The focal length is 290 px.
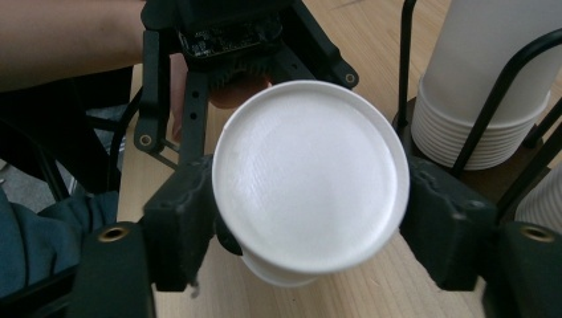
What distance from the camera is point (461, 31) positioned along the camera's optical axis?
0.503ft

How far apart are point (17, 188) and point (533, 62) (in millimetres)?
1581

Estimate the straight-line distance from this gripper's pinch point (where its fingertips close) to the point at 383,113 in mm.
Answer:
196

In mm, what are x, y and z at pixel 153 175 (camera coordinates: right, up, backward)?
(-134, -18, -302)

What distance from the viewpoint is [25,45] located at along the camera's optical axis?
22.8cm

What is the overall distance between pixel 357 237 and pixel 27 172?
4.689 feet

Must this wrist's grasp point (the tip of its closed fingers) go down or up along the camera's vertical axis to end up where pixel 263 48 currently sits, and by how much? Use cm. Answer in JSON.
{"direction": "up", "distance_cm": 6.0}

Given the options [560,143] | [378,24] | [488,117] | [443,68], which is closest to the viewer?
[560,143]

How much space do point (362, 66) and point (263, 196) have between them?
290 mm

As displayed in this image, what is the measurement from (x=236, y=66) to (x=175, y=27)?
3.3 cm

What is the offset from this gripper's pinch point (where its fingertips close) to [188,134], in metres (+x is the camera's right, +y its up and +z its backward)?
(-0.052, 0.018, -0.025)

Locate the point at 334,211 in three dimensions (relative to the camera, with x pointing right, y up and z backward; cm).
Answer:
(1.4, -1.4, -7.5)

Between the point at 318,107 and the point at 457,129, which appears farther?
the point at 457,129

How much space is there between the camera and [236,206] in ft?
0.244

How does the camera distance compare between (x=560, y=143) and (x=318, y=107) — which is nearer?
(x=318, y=107)

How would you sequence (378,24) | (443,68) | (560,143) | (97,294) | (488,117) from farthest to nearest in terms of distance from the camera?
(378,24) → (443,68) → (488,117) → (560,143) → (97,294)

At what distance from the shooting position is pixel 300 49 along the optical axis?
0.167 m

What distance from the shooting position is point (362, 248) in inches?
2.84

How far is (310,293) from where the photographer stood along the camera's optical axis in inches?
7.92

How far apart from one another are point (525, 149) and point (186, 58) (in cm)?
24.4

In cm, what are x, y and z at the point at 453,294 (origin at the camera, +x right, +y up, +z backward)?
(11.0, -8.6, -18.1)

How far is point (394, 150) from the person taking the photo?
79 millimetres

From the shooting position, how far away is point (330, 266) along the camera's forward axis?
0.070m

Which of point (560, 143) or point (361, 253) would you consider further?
point (560, 143)

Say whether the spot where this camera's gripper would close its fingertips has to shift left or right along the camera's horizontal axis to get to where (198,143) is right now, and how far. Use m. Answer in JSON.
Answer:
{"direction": "left", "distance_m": 0.048}

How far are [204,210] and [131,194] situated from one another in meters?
0.254

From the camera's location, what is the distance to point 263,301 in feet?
0.675
